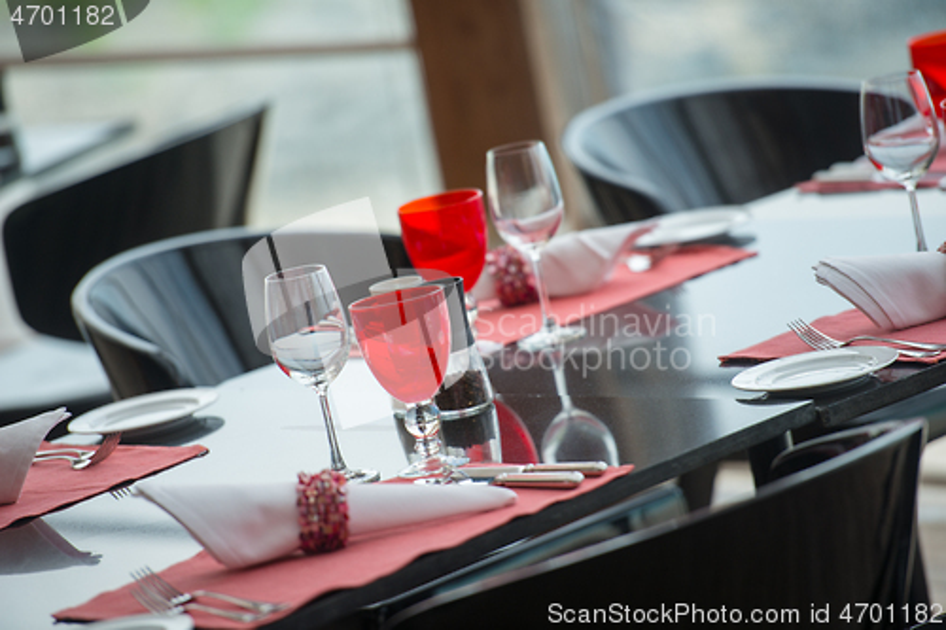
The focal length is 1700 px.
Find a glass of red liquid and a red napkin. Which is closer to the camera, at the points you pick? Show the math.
Glass of red liquid: at (409, 362), depth ≈ 139.6 cm
Red napkin: at (328, 568), depth ≈ 122.0 cm
Depths: 122.0 < 139.6
Closer: red napkin
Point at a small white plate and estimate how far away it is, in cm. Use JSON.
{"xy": [814, 369], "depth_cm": 143.8}
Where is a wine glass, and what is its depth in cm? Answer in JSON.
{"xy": [311, 341], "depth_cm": 139.7}
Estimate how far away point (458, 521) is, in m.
1.266
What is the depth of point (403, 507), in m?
1.267
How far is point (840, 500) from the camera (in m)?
1.123
